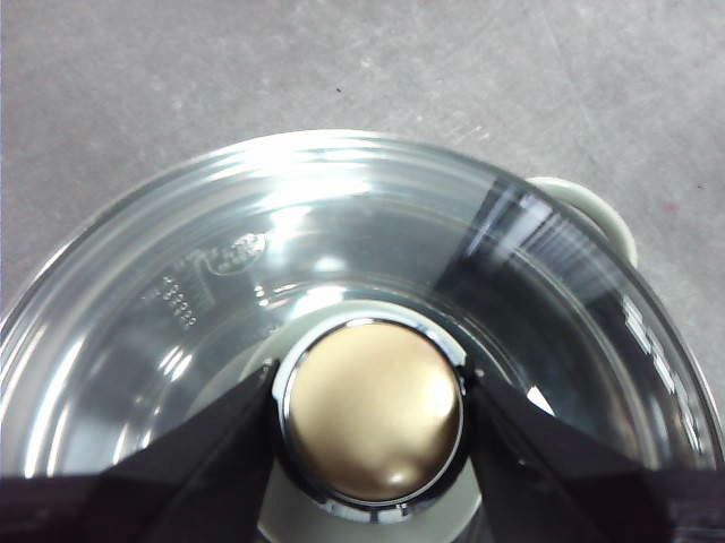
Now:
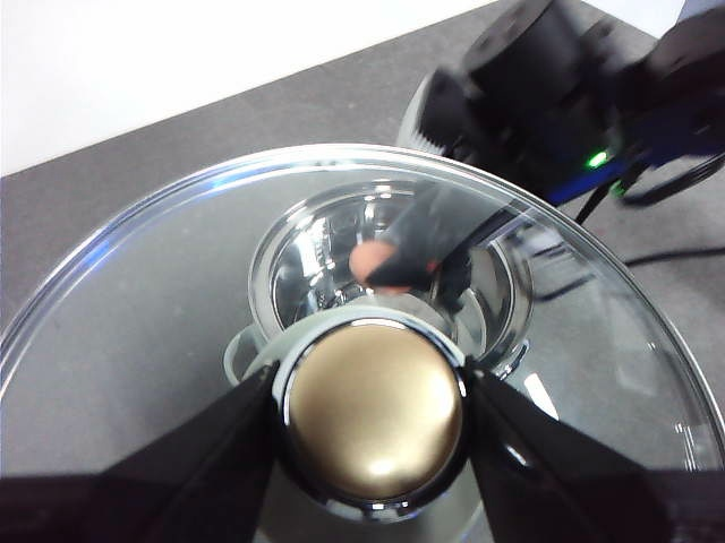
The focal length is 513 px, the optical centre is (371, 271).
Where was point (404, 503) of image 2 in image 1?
moved
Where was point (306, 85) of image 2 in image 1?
out of view
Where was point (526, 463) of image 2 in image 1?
on the gripper
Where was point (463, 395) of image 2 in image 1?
moved
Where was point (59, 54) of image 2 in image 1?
out of view
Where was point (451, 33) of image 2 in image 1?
out of view
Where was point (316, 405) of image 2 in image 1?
moved
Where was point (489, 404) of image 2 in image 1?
on the gripper
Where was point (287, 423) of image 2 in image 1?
moved
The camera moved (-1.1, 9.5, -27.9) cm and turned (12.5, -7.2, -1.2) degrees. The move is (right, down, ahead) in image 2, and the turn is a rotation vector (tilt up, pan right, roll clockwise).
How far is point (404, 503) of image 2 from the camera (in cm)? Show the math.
Same point in image 1: it moved, so can't triangulate
Depth ≈ 10.3 cm
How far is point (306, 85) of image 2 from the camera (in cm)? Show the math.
Same point in image 1: out of view, so can't triangulate
Depth ≈ 84.3 cm
